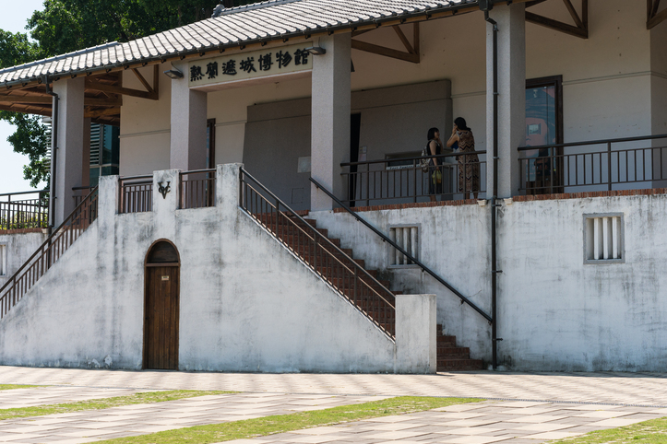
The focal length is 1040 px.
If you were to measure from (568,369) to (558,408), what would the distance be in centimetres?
585

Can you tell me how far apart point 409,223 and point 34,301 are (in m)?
7.93

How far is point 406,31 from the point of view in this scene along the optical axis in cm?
2182

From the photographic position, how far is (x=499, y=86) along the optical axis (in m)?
17.2

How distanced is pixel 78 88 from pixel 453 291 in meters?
10.7

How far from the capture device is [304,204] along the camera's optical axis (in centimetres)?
2354

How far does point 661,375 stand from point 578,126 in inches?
244

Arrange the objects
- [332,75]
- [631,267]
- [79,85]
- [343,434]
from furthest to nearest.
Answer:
[79,85], [332,75], [631,267], [343,434]

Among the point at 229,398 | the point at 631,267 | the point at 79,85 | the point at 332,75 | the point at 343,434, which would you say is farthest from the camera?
the point at 79,85

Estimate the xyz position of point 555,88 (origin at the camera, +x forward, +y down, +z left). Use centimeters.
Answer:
(1986, -255, -426)

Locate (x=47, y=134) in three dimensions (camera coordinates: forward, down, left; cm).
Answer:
(3934, -332, 1076)

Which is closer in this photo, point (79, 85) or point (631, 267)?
point (631, 267)

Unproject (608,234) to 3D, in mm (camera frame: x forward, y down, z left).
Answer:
(15961, 191, -4213)

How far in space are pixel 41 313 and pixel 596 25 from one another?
39.7 feet

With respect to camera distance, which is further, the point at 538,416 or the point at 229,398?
the point at 229,398

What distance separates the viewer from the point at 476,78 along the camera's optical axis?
20.8 m

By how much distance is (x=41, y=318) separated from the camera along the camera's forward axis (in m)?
20.8

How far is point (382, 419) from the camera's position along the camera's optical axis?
10122mm

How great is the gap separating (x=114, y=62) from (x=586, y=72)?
9.52 metres

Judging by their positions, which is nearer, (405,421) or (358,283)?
(405,421)

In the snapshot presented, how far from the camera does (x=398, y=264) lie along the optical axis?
1832cm

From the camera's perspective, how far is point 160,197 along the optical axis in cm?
1932

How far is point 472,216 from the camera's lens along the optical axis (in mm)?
17336
